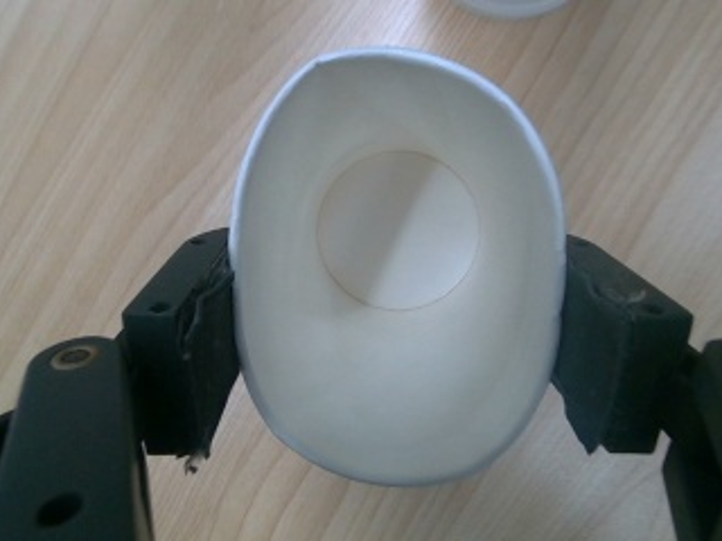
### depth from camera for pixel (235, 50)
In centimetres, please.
21 centimetres

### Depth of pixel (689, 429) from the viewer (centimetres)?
7 centimetres

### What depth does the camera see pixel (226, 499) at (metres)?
0.21 metres

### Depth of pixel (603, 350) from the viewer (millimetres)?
78 millimetres

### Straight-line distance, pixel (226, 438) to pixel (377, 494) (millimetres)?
69 millimetres

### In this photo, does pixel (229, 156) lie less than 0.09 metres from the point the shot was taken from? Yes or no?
no

